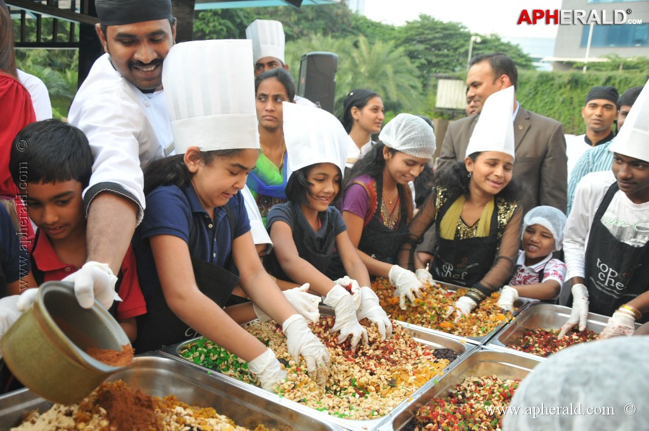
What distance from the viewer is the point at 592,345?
615 mm

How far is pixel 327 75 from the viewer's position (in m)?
5.92

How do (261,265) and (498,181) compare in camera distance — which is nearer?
(261,265)

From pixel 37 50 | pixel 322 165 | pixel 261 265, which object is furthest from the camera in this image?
pixel 37 50

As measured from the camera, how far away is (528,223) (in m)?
2.89

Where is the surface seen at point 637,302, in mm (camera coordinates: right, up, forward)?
(1382, -382, 2250)

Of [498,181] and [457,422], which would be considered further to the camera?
[498,181]

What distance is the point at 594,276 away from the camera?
2.50 metres

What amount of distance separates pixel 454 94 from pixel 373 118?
18.3 metres

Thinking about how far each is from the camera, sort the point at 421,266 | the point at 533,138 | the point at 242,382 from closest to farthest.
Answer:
the point at 242,382, the point at 421,266, the point at 533,138

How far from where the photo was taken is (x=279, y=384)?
1479mm

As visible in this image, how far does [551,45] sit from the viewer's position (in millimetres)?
39000

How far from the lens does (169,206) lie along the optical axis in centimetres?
153

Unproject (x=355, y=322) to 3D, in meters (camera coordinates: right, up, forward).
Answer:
(0.12, -0.41, 1.93)

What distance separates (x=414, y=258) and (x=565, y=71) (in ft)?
61.4

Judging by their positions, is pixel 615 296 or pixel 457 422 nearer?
pixel 457 422

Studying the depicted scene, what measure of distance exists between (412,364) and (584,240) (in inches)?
55.2

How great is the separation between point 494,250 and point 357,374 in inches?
54.5

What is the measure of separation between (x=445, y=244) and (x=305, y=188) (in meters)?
0.96

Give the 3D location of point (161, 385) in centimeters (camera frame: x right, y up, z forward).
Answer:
(-49, -50, 152)

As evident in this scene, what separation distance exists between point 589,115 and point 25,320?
4675mm

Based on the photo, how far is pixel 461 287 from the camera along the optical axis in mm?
2662

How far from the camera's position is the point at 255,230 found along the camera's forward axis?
2.07 meters
